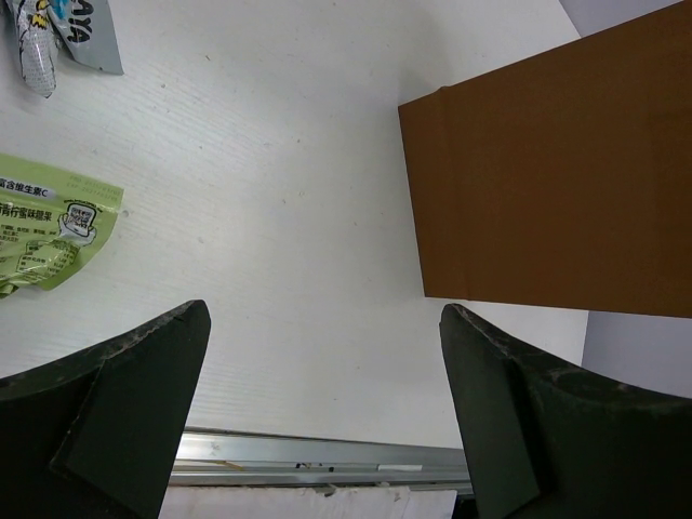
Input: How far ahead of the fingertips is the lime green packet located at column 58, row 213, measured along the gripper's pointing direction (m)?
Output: 0.094 m
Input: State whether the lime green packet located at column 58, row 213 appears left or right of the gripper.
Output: left
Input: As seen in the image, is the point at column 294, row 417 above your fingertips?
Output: no
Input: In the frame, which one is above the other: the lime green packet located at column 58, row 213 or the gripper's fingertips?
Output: the lime green packet located at column 58, row 213
